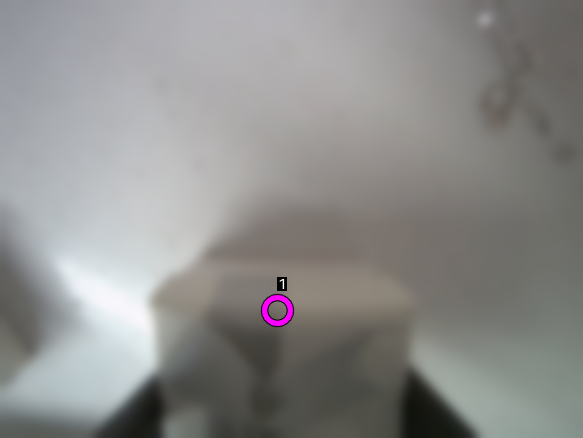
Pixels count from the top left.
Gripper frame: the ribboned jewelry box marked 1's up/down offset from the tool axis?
up by 3.5 centimeters
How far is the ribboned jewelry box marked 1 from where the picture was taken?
approximately 7.4 centimeters
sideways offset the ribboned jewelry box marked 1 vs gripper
left by 0.3 centimeters
